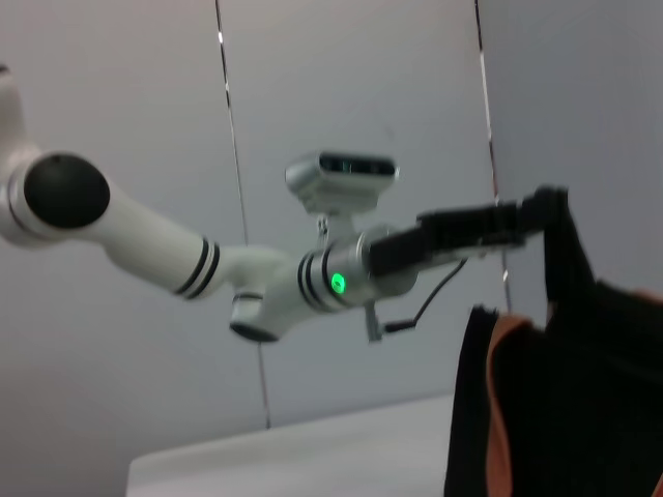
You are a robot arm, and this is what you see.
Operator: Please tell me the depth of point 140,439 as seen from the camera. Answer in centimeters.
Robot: 92.5 centimetres
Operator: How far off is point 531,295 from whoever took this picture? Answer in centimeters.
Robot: 101.4 centimetres
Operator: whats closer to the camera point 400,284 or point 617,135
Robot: point 400,284
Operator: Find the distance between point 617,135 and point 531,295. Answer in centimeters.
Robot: 28.8 centimetres
